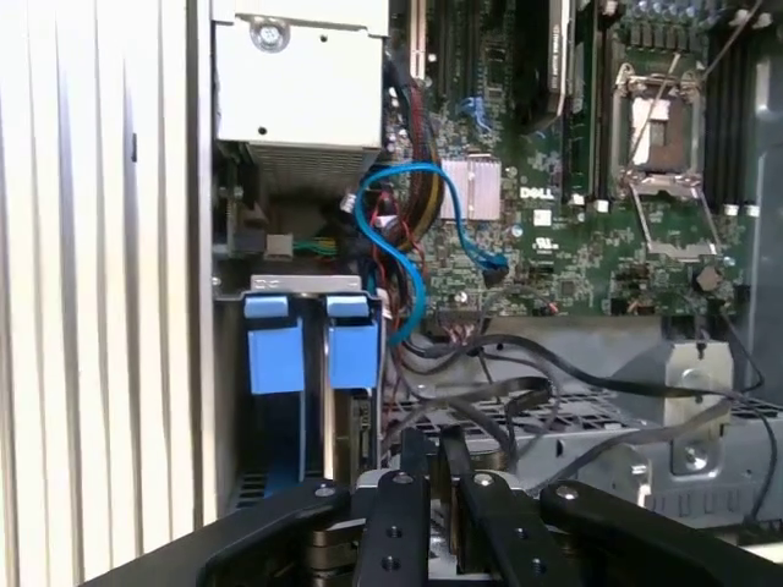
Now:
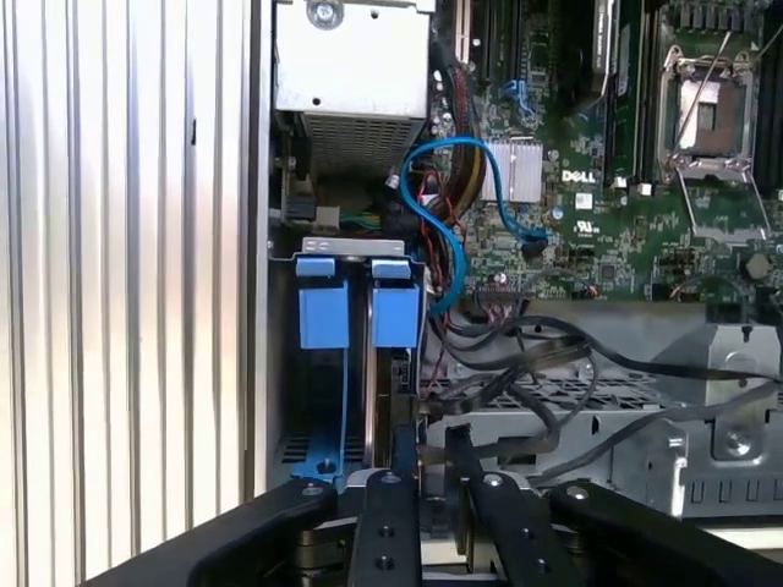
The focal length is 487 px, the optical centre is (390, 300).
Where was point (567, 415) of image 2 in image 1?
[531, 439]
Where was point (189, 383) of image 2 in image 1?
[136, 417]
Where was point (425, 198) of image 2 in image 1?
[382, 220]
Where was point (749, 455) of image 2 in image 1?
[705, 469]
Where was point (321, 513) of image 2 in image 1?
on the gripper
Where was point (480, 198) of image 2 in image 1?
[439, 218]
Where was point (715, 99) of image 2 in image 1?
[665, 116]
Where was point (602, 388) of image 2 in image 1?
[565, 405]
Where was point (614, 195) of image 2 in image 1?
[572, 211]
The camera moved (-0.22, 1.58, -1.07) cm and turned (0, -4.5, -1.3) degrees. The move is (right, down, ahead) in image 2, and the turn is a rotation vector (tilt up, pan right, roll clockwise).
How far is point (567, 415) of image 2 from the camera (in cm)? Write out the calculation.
Match in image 1: (531, 439)
Lens distortion: small
With the camera's turn undone = (531, 439) rotated by (0, 4.5, 1.3) degrees = (570, 446)
Disparity in y = 446 − 415 = 31 px
Pixels from centre = 446 − 300 = 146 px
Depth = (focal length × move down − pixels from centre × move ahead) / disparity = (487 × 1.58 − 146 × (-1.07)) / 31 = (769.46 − (-156.22)) / 31 = 925.68 / 31 = 29.9 cm
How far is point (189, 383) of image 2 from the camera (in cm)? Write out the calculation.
Match in image 1: (136, 417)
Lens distortion: small
With the camera's turn undone = (136, 417) rotated by (0, 4.5, 1.3) degrees = (180, 408)
Disparity in y = 408 − 383 = 25 px
Pixels from centre = 408 − 300 = 108 px
Depth = (focal length × move down − pixels from centre × move ahead) / disparity = (487 × 1.58 − 108 × (-1.07)) / 25 = (769.46 − (-115.56)) / 25 = 885.02 / 25 = 35.4 cm
